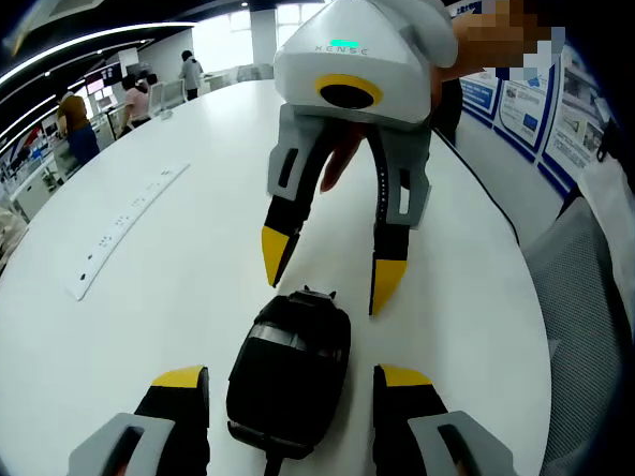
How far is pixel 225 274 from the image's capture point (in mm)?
194

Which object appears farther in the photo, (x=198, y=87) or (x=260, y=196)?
(x=198, y=87)

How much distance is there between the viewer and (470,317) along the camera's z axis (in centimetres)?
17.4

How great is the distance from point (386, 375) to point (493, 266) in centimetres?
23.5

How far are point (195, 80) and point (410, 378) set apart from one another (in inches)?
170.37

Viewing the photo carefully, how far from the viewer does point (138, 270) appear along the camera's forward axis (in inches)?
7.40

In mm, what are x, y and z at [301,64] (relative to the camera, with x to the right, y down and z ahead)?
(-4, -67, 69)

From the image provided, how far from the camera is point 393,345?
15.8 centimetres

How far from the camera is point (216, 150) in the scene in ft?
1.272

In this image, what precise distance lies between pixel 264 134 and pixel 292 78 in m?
0.412

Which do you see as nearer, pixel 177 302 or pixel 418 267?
pixel 177 302

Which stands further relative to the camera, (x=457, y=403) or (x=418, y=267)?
(x=418, y=267)

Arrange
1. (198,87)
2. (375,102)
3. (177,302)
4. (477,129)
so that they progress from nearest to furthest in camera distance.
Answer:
(375,102), (177,302), (477,129), (198,87)

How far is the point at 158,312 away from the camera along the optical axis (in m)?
0.159

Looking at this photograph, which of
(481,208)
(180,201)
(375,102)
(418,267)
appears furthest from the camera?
(481,208)

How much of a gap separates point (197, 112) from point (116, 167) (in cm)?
42.1

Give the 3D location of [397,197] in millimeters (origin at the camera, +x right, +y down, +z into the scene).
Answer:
(49, -25, 133)

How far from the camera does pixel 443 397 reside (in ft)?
0.410

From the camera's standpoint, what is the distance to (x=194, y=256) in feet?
0.677

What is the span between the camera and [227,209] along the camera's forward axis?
0.850 ft

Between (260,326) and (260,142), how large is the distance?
0.408 meters

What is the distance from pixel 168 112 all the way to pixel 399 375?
41.71 inches

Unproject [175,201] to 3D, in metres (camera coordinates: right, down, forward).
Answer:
(-0.196, -0.056, 0.272)
